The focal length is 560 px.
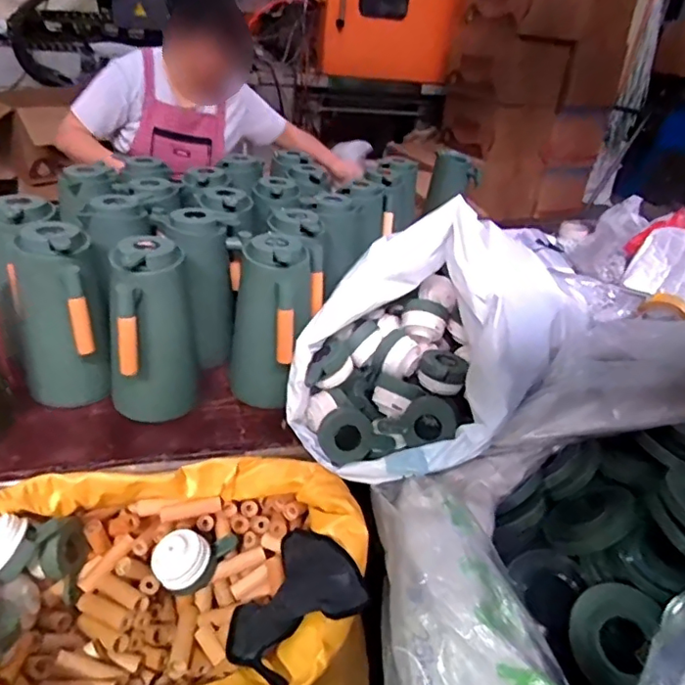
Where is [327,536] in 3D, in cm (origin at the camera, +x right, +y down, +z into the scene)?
(-1.9, 23.8, 68.4)

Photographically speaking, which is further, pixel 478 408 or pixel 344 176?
pixel 344 176

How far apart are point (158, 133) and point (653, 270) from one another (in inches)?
56.73

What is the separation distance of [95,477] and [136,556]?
117 mm

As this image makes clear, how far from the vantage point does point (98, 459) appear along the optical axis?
0.766 m

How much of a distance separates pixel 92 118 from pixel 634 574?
5.772 feet

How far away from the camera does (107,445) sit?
785 millimetres

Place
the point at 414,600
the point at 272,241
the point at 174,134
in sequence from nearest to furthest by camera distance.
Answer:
the point at 414,600 → the point at 272,241 → the point at 174,134

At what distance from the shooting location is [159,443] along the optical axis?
798 millimetres

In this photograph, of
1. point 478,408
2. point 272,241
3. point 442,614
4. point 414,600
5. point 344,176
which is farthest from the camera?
point 344,176

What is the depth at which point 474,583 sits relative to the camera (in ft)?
1.935

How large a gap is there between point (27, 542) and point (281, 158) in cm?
96.6

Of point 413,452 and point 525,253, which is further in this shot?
point 525,253

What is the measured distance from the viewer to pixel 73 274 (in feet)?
2.413

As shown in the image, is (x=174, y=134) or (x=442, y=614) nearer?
(x=442, y=614)

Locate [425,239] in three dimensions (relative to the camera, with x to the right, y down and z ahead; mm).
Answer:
(118, -148, 799)

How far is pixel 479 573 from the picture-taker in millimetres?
598

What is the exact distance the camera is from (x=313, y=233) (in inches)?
35.97

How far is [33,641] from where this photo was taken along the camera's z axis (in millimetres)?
663

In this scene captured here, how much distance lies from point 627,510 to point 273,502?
0.481 m

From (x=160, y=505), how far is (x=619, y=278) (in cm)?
113.6

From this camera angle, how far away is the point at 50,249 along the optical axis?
74.2cm

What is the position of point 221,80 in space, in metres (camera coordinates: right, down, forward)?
(-0.385, -0.834, 1.780)
